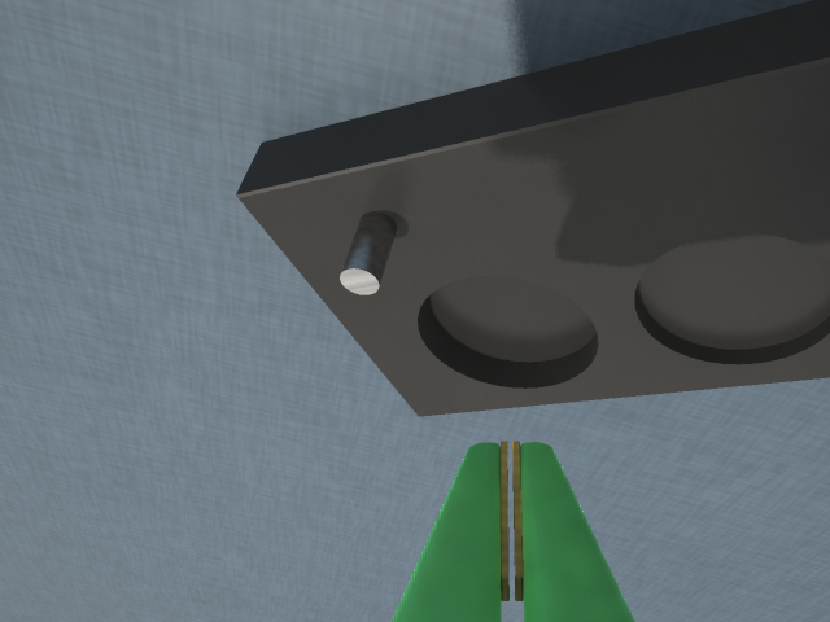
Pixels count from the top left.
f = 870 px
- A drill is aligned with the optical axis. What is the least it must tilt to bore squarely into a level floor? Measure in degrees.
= 53
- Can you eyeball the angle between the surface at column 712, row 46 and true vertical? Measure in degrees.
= 0
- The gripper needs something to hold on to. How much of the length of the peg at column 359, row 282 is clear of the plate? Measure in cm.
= 1.4
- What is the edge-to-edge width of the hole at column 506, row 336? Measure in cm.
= 3.7
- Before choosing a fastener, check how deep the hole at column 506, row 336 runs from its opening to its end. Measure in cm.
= 0.7
